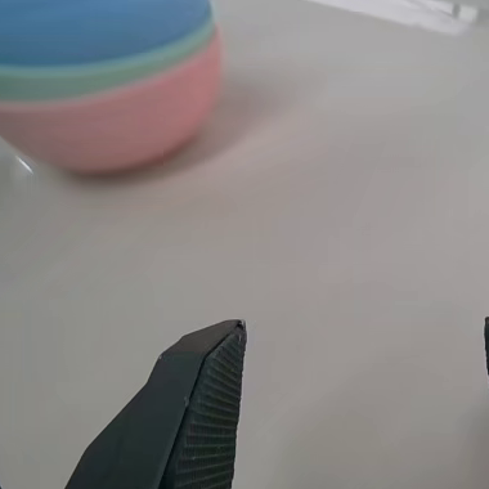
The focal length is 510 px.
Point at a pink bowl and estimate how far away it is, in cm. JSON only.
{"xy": [124, 128], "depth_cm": 24.0}
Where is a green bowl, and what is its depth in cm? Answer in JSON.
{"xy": [3, 83], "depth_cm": 21.8}
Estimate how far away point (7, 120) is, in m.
0.233
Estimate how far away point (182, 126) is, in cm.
25.9
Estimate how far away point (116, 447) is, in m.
0.062
